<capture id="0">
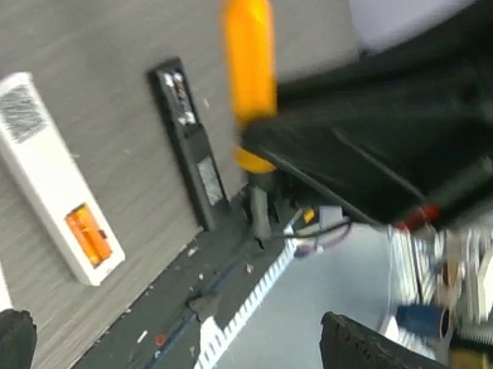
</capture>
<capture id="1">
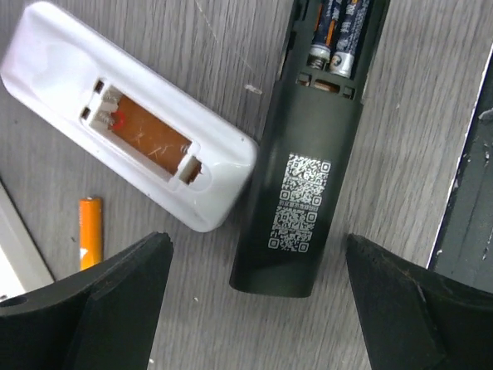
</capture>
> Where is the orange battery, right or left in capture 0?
Left.
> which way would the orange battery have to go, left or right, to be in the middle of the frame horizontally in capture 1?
Right.
